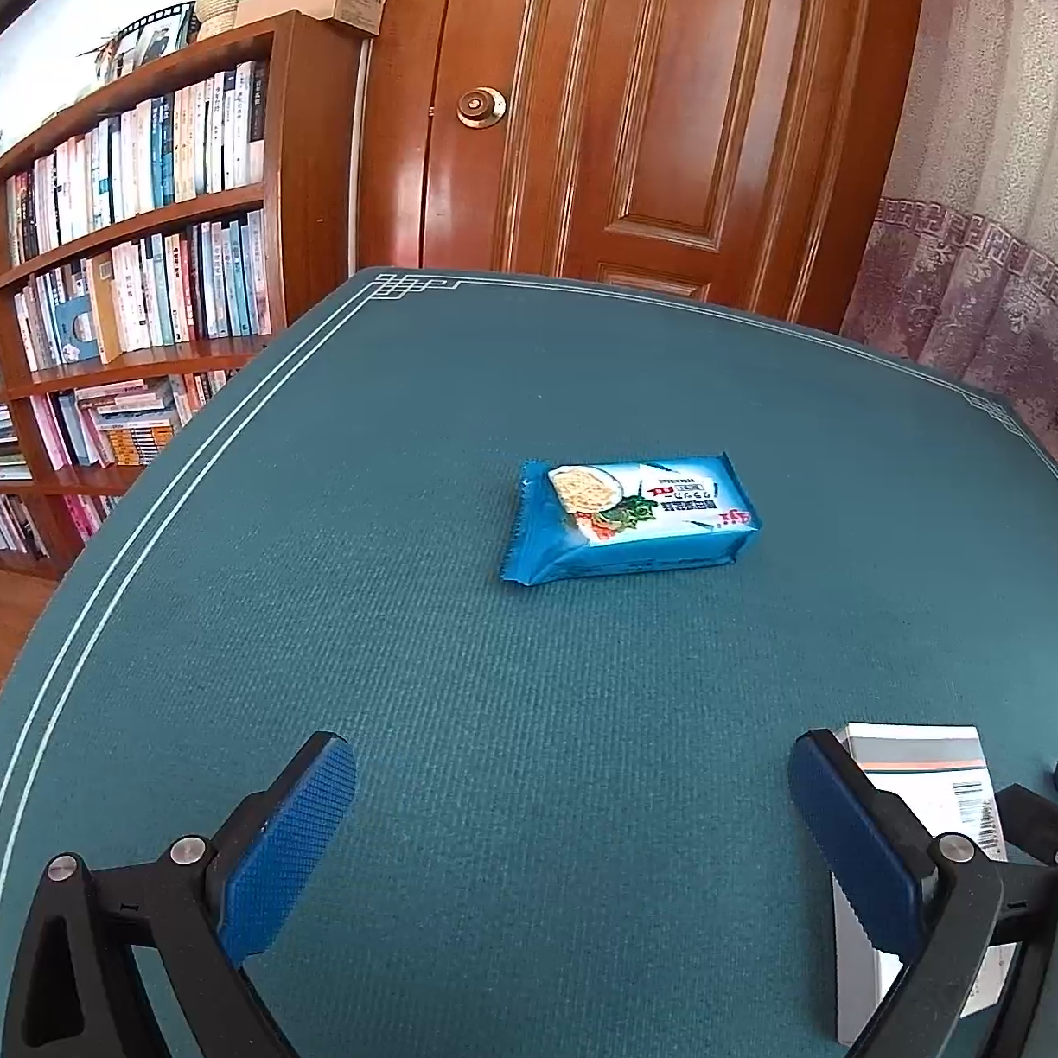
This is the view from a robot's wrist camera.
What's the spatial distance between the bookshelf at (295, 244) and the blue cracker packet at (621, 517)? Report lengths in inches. The blue cracker packet at (621, 517) lies at a distance from the bookshelf at (295, 244) of about 26.6 inches.
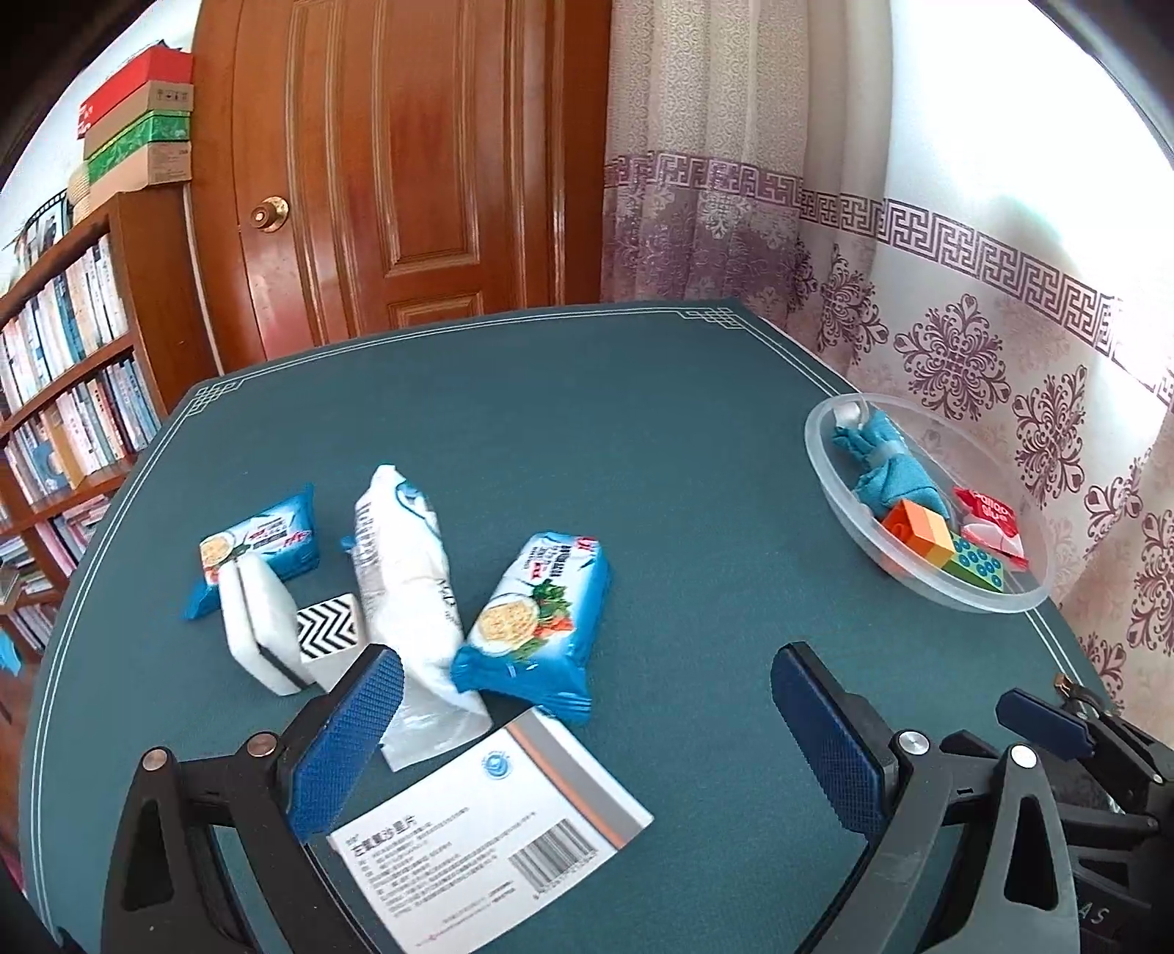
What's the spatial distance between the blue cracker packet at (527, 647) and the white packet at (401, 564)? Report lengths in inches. The white packet at (401, 564) lies at a distance from the blue cracker packet at (527, 647) of about 2.5 inches.
